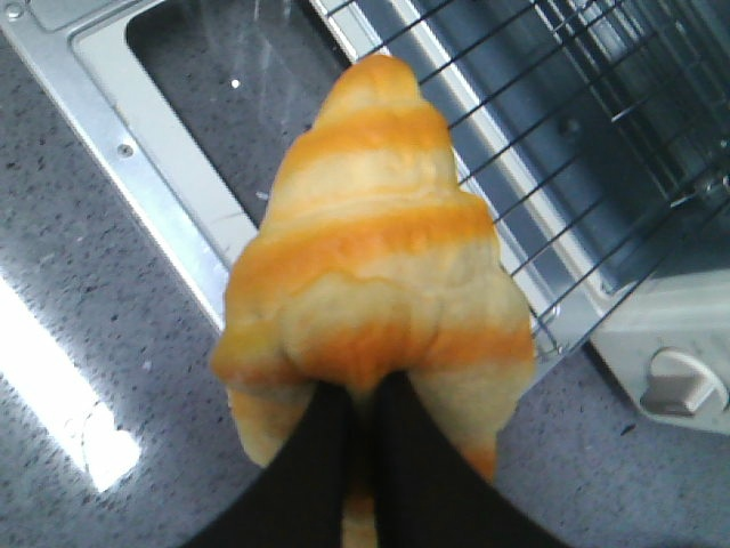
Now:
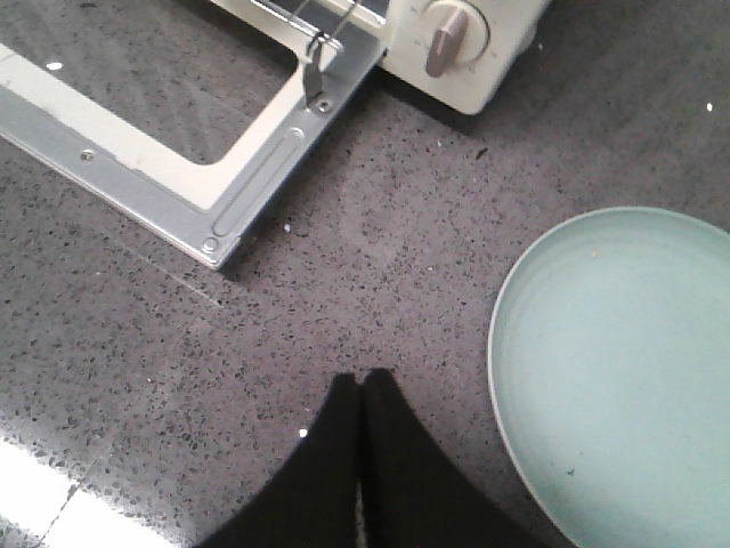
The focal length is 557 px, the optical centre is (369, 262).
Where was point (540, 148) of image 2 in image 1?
[680, 440]
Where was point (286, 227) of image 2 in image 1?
hidden
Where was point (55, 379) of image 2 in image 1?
out of view
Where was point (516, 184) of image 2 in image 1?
[646, 475]
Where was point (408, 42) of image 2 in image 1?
[629, 347]
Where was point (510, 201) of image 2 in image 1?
[634, 493]
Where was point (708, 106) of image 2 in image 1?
out of view
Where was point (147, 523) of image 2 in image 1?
out of view
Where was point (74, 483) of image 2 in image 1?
out of view
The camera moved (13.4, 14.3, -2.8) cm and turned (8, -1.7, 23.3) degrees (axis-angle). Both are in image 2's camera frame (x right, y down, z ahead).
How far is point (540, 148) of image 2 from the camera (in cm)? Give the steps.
Match in image 1: (680, 440)
Lens distortion: small
Corrected for the turn = (680, 440) rotated by (-8, 1.7, -23.3) degrees = (779, 379)
Parallax in x = 779 − 540 = 239 px
Pixels from centre = 779 − 369 = 410 px
Depth = (focal length × move right − pixels from centre × move ahead) / parallax = (557 × 13.4 − 410 × (-2.8)) / 239 = (7463.8 − (-1148)) / 239 = 8611.8 / 239 = 36.0 cm
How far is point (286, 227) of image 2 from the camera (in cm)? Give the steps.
Match in image 1: hidden, so can't triangulate
Depth by eye ≈ 31.4 cm
